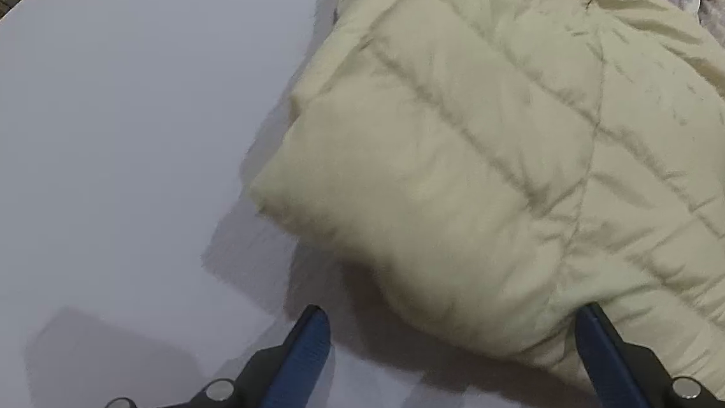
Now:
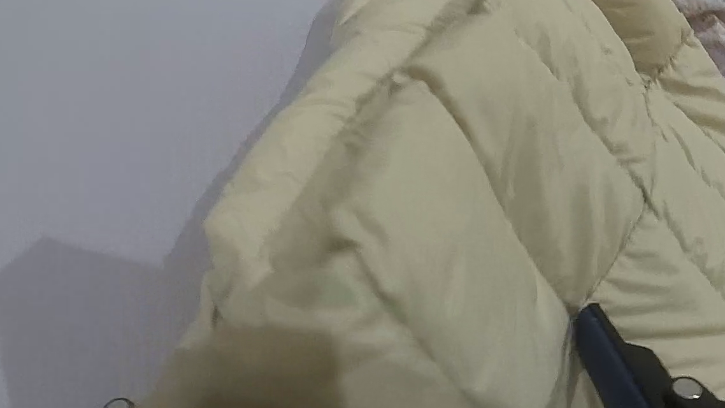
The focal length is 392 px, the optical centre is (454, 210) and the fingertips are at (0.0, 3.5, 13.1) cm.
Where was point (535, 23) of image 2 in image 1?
out of view
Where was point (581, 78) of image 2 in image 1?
[521, 15]
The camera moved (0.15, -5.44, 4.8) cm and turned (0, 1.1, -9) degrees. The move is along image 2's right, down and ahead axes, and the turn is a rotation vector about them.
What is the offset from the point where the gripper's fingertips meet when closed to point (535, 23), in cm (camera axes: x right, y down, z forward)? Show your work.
Match in image 1: out of view, so can't triangulate
Estimated depth ≈ 11.4 cm
Right of the camera ≈ 2.6 cm
Down from the camera ≈ -6.0 cm
From the fingertips = (right, down, depth) − fingertips = (2.6, -6.0, 11.4) − (0.0, 3.5, 13.1) = (2.6, -9.5, -1.7) cm
Between the fingers? no
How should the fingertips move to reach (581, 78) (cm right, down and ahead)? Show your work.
Match in image 1: (521, 15)
Lens distortion: too large to triangulate
Estimated depth ≈ 11.9 cm
Right of the camera ≈ 4.2 cm
Down from the camera ≈ -4.3 cm
From the fingertips = (right, down, depth) − fingertips = (4.2, -4.3, 11.9) − (0.0, 3.5, 13.1) = (4.2, -7.8, -1.2) cm
Between the fingers? no
